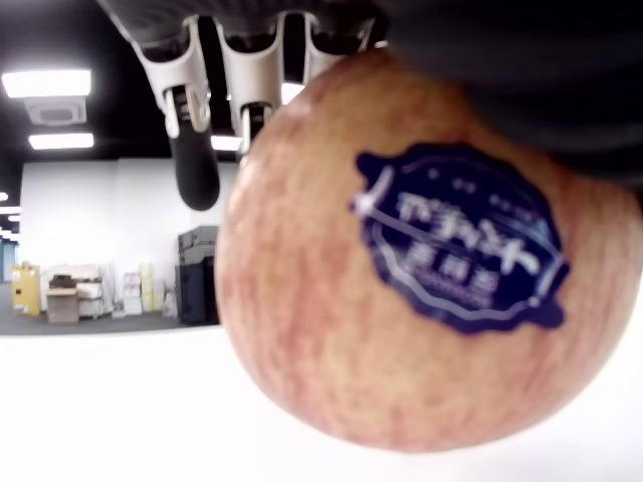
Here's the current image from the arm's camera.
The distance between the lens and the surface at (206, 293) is 5351 millimeters.
